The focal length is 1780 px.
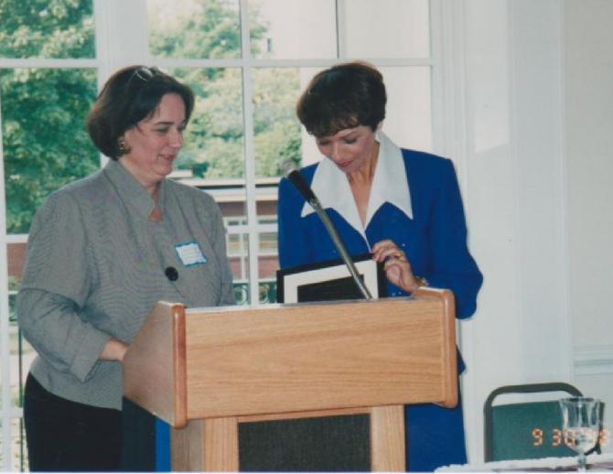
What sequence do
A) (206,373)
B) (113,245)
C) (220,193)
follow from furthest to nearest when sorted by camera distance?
(220,193) > (113,245) > (206,373)

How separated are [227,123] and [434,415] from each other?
166 cm

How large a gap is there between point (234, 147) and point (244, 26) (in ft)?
1.26

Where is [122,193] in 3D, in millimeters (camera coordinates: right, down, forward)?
(-423, -100, 4076)

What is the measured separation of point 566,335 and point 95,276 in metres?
2.26

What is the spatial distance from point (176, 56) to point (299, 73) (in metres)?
0.44

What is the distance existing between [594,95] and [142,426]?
119 inches

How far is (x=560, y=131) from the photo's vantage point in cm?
567

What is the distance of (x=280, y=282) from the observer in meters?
3.52

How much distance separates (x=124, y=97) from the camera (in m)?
4.21

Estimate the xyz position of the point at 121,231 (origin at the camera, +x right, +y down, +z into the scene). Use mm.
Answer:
(-412, -11, 3949)

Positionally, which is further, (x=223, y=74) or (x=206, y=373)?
(x=223, y=74)

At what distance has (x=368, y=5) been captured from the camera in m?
5.80

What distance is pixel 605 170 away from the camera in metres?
5.86

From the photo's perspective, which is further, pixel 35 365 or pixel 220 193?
pixel 220 193

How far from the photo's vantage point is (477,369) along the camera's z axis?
5.73m

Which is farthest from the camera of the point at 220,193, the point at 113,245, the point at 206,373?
the point at 220,193

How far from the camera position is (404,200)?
438 cm

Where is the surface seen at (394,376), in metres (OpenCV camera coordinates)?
(0.14, 0.22, 2.83)

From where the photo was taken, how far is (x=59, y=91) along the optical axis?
530 cm

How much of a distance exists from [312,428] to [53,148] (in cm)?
260

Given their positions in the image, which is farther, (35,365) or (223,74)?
(223,74)

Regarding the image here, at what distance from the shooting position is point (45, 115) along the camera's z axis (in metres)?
5.29
